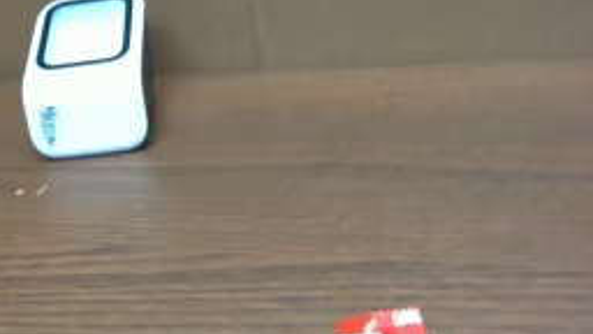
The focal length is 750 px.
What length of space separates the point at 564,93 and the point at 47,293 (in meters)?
0.369

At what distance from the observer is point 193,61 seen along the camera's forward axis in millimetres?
653

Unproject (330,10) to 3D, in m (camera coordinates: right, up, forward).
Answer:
(0.025, 0.125, 0.607)

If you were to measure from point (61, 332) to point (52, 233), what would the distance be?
0.095 meters

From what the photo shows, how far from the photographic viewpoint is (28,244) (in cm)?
44.7

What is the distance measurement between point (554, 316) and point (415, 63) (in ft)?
0.962

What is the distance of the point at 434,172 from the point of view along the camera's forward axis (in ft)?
1.563

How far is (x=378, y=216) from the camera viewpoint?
0.442 metres

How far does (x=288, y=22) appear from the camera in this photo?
0.618 m

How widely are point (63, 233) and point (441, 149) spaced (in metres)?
0.243

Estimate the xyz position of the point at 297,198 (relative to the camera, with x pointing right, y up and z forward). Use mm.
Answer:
(-1, -18, 466)

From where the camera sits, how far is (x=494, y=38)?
0.595 meters

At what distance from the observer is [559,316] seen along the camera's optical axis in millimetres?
364

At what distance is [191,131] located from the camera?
21.93 inches

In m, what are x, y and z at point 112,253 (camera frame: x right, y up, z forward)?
(-0.107, -0.051, 0.431)

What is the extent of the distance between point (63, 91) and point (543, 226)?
0.312 m

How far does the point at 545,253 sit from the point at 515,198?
0.051 meters

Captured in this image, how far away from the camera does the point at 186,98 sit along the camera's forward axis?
1.996ft
